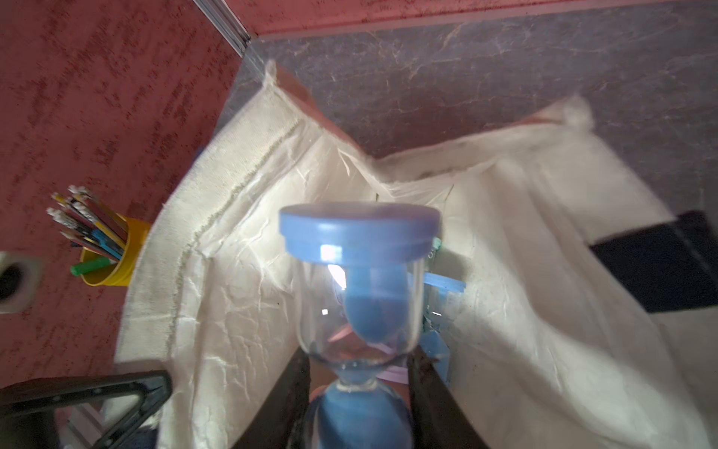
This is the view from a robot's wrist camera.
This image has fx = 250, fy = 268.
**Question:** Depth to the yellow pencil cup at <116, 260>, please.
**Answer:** 33.5 cm

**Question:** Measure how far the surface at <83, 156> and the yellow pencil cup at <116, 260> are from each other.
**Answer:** 18.6 cm

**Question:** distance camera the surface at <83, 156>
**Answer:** 39.2 cm

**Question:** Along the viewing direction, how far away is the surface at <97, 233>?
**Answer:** 30.1 cm

